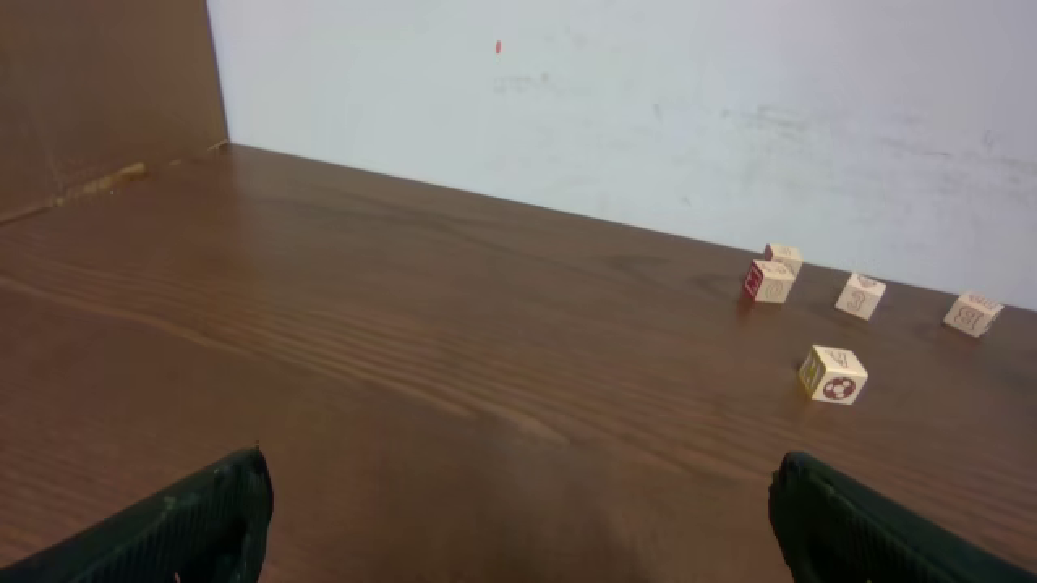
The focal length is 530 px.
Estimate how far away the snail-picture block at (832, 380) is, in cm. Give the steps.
Physical size ≈ 3.8 cm
Opposite edges: (829, 400), (837, 349)
Size in the image = √((837 − 829)² + (400 − 349)²) = 52 px
Depth = focal length × physical size ÷ size in the image = 530 × 3.8 ÷ 52 = 38.7 cm
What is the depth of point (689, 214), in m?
0.592
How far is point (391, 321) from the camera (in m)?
0.409
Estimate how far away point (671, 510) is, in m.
0.292
